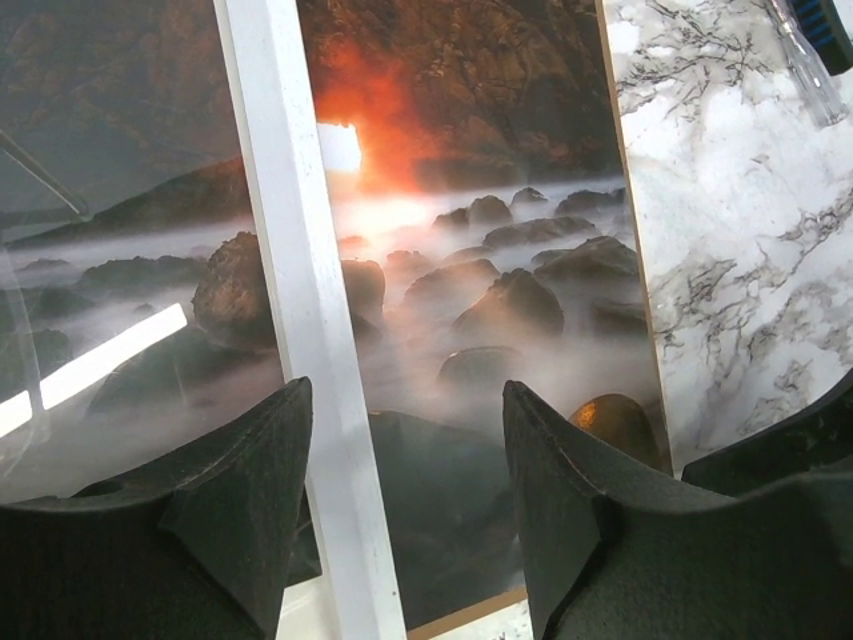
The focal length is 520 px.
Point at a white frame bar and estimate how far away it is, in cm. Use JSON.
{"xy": [259, 30], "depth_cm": 21.0}
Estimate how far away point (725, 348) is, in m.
0.30
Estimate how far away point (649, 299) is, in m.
0.28
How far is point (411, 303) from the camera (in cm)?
23.3
